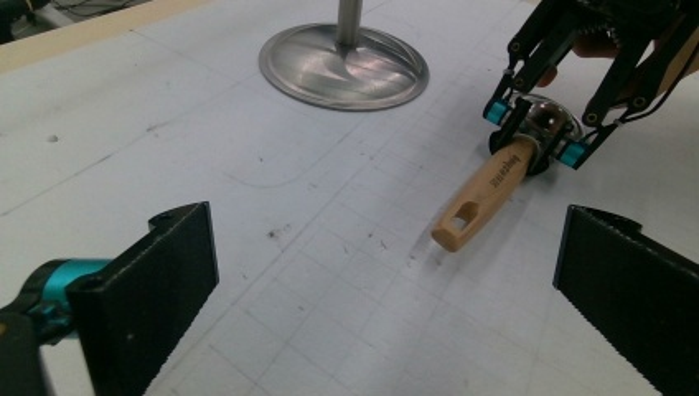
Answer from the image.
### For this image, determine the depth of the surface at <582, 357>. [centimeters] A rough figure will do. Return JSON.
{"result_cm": 16}

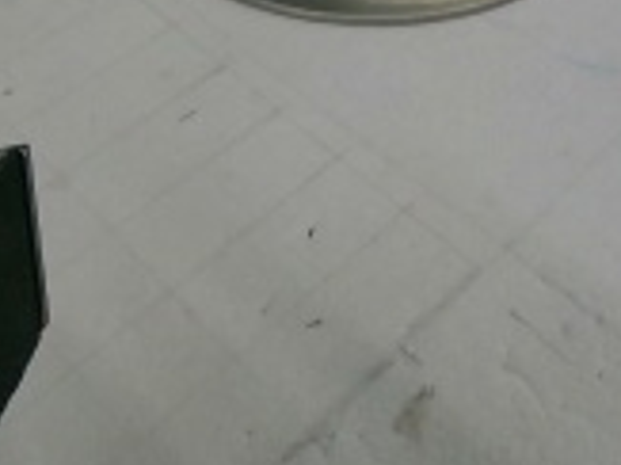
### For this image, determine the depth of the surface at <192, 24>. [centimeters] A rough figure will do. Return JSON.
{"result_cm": 20}

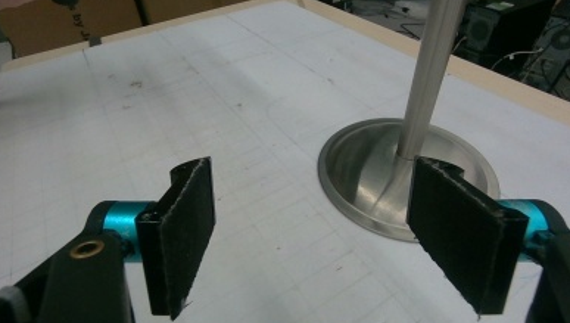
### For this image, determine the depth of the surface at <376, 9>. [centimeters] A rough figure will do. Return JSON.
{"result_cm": 287}

